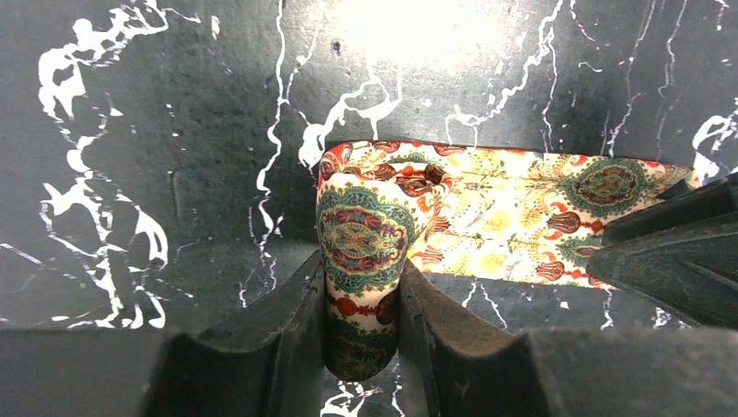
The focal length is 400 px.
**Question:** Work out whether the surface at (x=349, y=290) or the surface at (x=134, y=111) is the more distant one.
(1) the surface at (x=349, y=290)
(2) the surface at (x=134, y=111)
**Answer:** (2) the surface at (x=134, y=111)

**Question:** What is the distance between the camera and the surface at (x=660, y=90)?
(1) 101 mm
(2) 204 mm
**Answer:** (2) 204 mm

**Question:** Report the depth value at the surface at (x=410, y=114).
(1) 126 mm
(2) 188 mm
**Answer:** (2) 188 mm

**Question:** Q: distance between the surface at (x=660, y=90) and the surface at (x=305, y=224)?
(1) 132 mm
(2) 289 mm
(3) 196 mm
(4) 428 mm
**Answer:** (3) 196 mm

